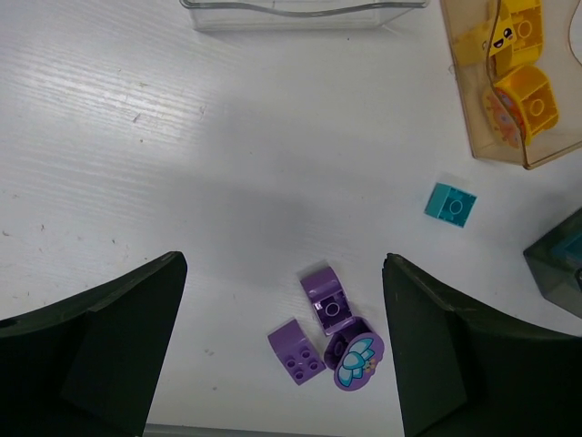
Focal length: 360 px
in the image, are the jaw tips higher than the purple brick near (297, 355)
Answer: Yes.
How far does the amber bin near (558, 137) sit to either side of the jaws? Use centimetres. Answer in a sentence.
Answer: The lateral shift required before the jaws line up with the amber bin near (558, 137) is 23.5 centimetres right.
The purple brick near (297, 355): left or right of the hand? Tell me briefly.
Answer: The purple brick near (297, 355) lies to the gripper's right.
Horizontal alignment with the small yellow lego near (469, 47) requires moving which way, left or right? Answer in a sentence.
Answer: To bring the tool in line with the small yellow lego near (469, 47), nudge it right.
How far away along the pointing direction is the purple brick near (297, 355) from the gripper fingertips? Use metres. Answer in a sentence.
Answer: In the pointing direction, the distance still to close between the jaws and the purple brick near (297, 355) is 0.031 metres.
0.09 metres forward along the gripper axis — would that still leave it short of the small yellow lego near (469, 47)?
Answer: Yes.
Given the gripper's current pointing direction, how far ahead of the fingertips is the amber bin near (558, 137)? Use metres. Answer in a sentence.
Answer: Along where the gripper points, the separation between its tips and the amber bin near (558, 137) is 0.169 metres.
